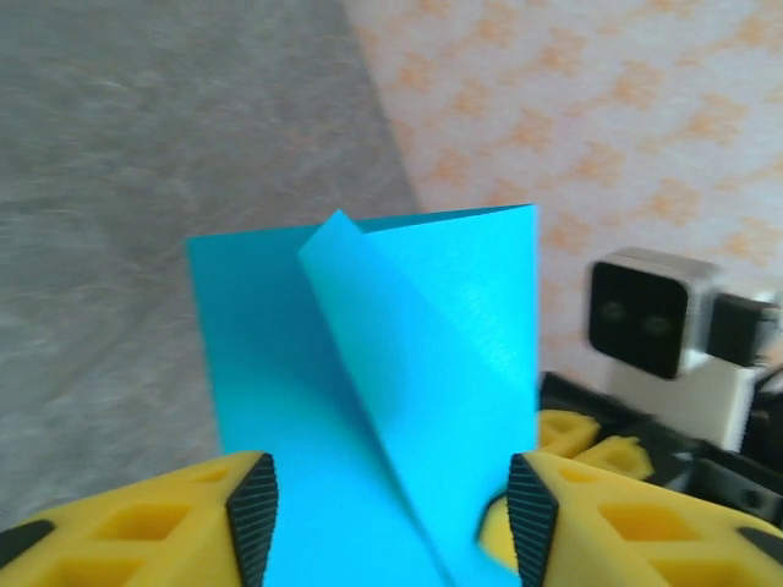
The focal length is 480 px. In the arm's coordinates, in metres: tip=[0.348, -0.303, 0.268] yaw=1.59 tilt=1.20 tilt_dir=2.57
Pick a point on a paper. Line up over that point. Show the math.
Paper: at (357, 367)
Spot straight below the gripper: (280, 479)
Offset right in the picture ≈ 0.000 m
Offset up in the picture ≈ 0.023 m
Picture right, in the arm's axes = (cos(yaw), sin(yaw)) = (cos(1.59), sin(1.59)) = (-0.019, 1.000)
Picture up, in the arm's axes = (-sin(yaw), cos(yaw)) = (-1.000, -0.019)
Move = offset right · picture right + offset up · picture up = 0.000 · (-0.019, 1.000) + 0.023 · (-1.000, -0.019) = (-0.023, 0.000) m
New position = tip + move = (0.348, -0.303) + (-0.023, 0.000) = (0.325, -0.303) m
Length of the move = √((-0.023)² + 0.000²) = 0.023 m
Lined up before the move (within 0.02 m)? 0.023 ≥ 0.02, so no
